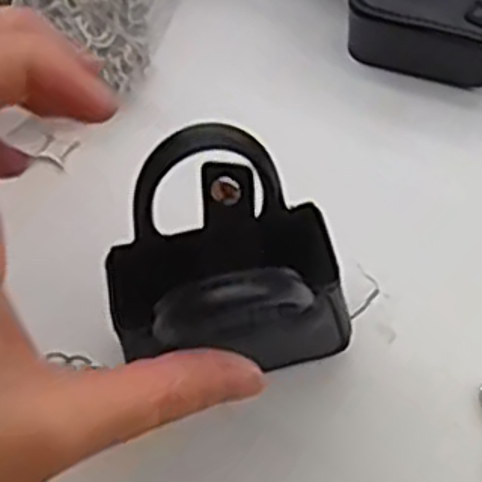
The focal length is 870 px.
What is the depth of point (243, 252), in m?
0.249
